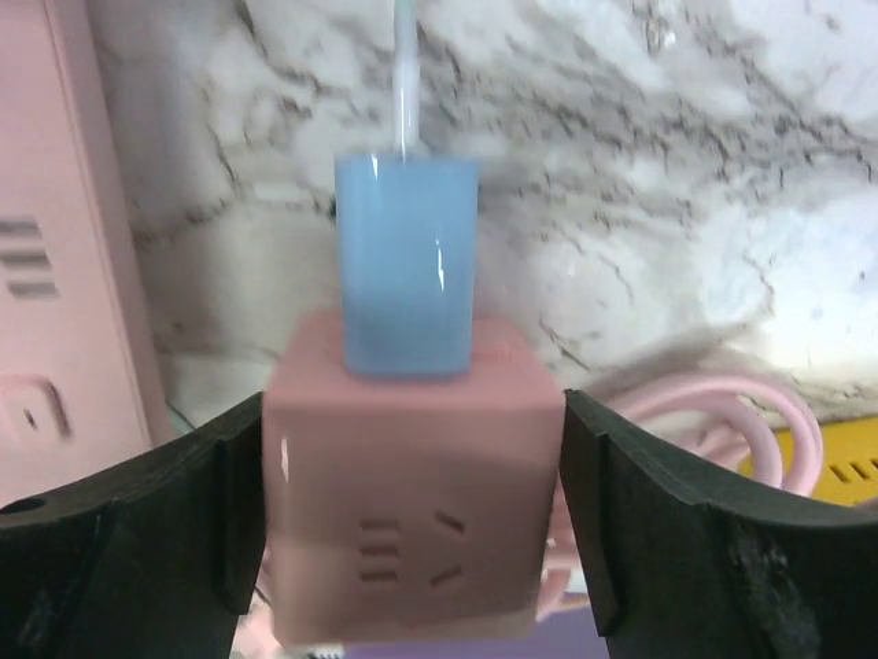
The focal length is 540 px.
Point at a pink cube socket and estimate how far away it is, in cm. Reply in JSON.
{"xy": [412, 536], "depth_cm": 10.7}
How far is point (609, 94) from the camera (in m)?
0.13
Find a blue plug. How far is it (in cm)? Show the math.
Pixel: (408, 261)
Edges: (336, 189), (476, 189)
Span in the image = 476 - 336 = 140 px
Actual span ≈ 2.6 cm
Depth = focal length · actual span / span in the image = 540 · 2.6 / 140 = 10.0 cm
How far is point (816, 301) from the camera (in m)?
0.16
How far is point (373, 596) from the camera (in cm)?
11.0
